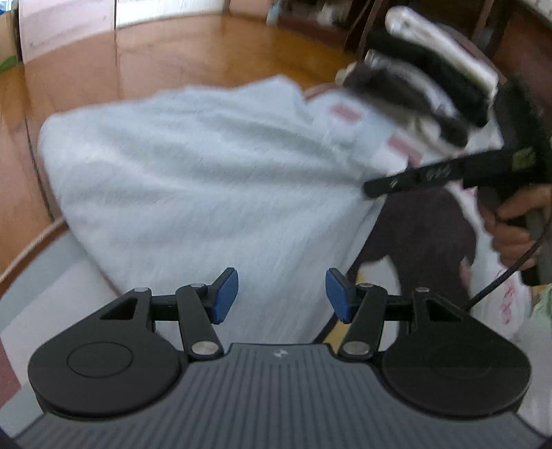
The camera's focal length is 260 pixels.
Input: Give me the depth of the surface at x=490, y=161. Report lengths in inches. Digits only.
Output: 6.8
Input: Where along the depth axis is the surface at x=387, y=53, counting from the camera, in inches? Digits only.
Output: 15.1
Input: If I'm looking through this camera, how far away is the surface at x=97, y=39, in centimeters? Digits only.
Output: 59.1
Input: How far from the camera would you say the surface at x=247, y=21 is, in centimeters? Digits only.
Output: 95.8
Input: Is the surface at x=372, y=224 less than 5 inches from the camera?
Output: nope
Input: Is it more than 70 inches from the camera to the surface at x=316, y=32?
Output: nope
